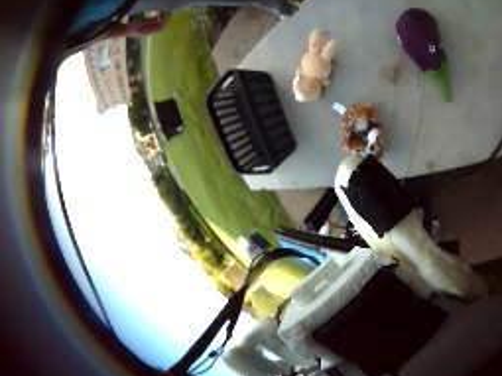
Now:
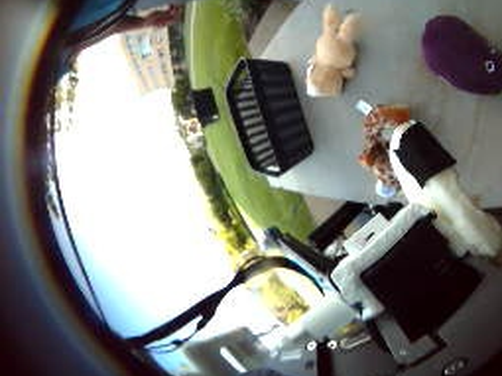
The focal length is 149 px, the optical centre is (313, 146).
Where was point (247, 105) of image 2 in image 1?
[226, 112]
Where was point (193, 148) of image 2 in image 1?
[154, 166]
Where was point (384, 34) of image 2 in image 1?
[354, 52]
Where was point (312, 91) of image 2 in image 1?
[299, 97]
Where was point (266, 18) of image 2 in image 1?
[231, 26]
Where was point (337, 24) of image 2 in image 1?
[319, 46]
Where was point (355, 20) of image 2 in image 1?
[334, 45]
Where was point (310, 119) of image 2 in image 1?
[292, 121]
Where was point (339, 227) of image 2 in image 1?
[328, 209]
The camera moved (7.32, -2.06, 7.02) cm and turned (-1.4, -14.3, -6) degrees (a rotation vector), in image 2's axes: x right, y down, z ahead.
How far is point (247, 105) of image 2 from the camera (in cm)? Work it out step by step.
Match in image 1: (226, 112)
Lens distortion: too large to triangulate
Estimated depth ≈ 61.5 cm
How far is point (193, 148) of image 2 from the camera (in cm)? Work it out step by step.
Match in image 1: (154, 166)
Lens distortion: too large to triangulate
Estimated depth ≈ 357.0 cm
